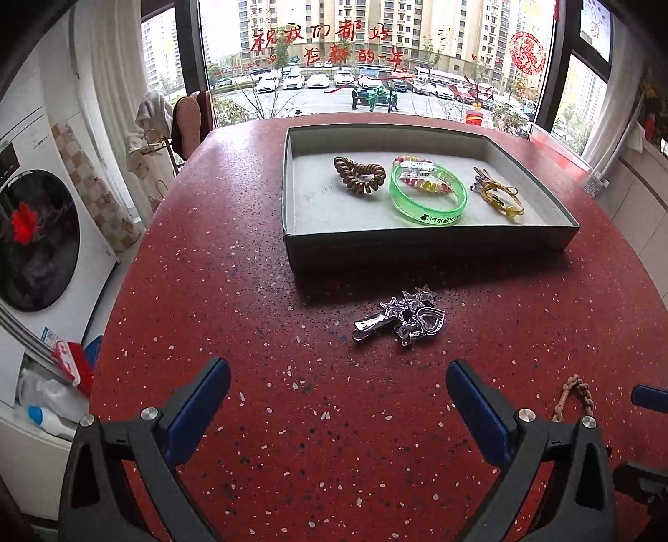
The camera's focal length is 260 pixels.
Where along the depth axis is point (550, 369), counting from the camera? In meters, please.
Approximately 0.128 metres.
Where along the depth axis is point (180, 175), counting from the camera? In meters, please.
Approximately 0.277 metres.
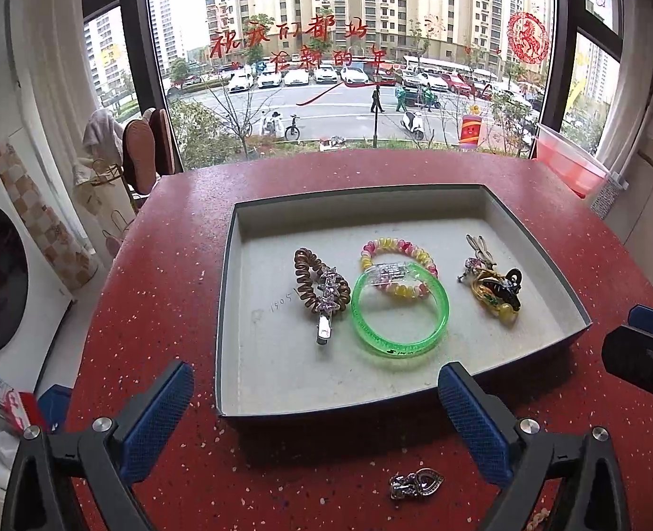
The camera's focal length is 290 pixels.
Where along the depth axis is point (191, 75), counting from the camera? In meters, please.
Approximately 0.845 metres.
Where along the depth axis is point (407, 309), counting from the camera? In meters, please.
Approximately 0.223 metres.
